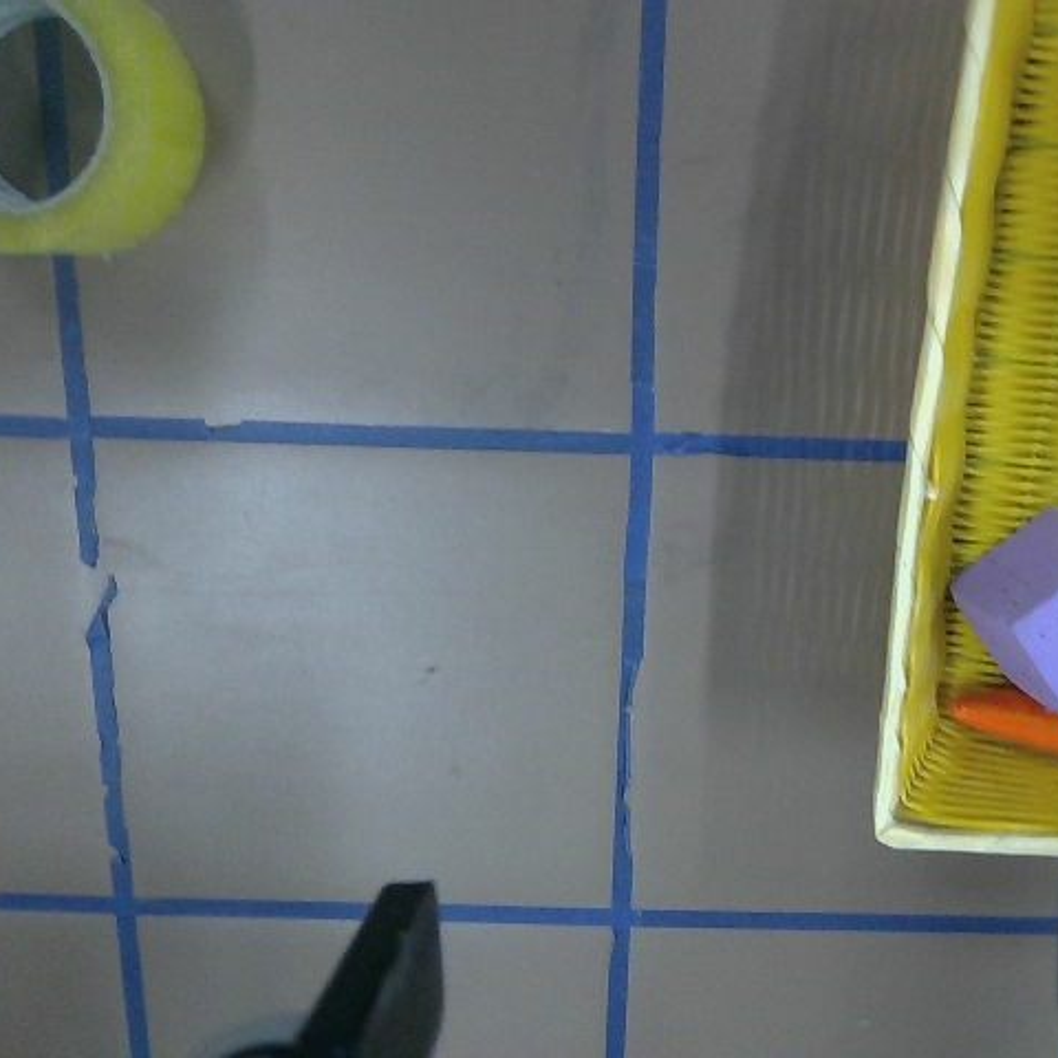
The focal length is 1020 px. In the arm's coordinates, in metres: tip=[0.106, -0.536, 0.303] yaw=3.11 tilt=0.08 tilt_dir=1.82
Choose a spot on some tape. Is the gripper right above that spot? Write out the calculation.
Tape: at (137, 181)
Where the gripper would land: (684, 537)
Error right in the picture ≈ -0.210 m
Error up in the picture ≈ 0.155 m
Picture right, in the arm's axes = (cos(yaw), sin(yaw)) = (cos(3.11), sin(3.11)) = (-1.000, 0.032)
Picture up, in the arm's axes = (-sin(yaw), cos(yaw)) = (-0.032, -1.000)
Move = error right × picture right + error up × picture up = -0.210 × (-1.000, 0.032) + 0.155 × (-0.032, -1.000) = (0.205, -0.162) m
Target = tip + move = (0.106, -0.536) + (0.205, -0.162) = (0.311, -0.698) m
Length of the move = √(0.205² + (-0.162)²) = 0.261 m
Lined up (within 0.02 m)? 0.261 ≥ 0.02, so no
